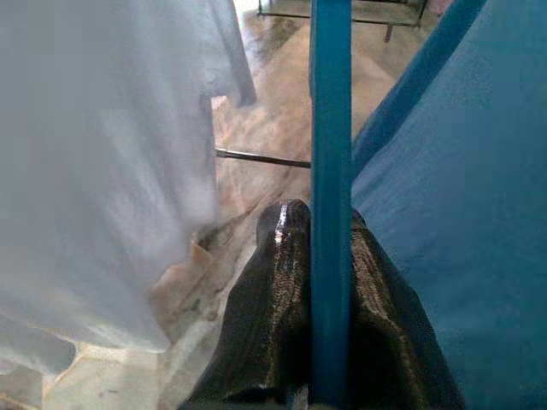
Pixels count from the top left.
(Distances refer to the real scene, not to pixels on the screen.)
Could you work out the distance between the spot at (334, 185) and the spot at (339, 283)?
Around 1.8 centimeters, point to point.
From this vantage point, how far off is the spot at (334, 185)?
About 6.3 centimeters.
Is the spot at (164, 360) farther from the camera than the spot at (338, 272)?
Yes
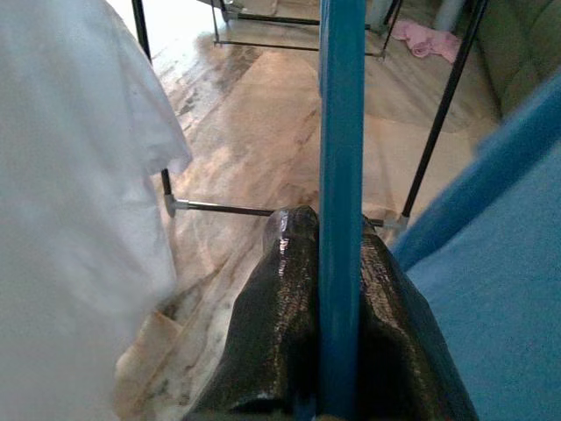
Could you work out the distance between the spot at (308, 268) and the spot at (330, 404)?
Around 2.4 centimeters, point to point.
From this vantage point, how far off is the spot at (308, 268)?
About 6.6 centimeters.
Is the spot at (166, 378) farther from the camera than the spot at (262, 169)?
No
